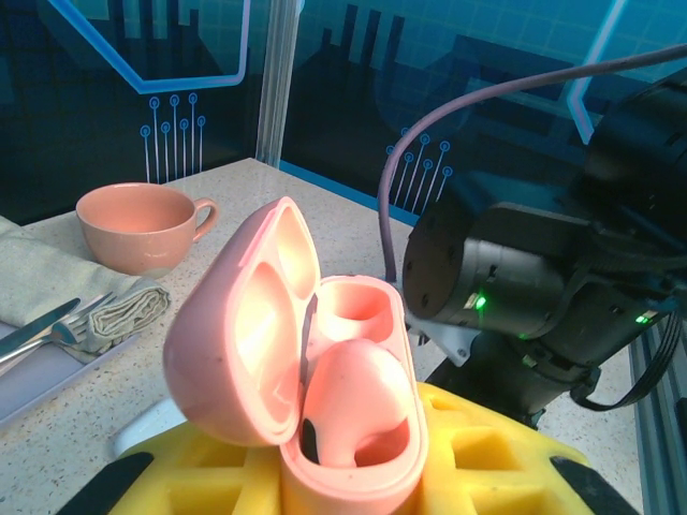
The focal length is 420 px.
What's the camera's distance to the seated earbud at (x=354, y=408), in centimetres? 5.5
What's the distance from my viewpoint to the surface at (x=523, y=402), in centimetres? 24.1
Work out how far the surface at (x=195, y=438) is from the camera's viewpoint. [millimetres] 66
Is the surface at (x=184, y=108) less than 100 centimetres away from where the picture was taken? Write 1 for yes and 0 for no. 1
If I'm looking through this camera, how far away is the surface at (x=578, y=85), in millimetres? 582
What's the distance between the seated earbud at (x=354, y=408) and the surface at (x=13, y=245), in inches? 19.4
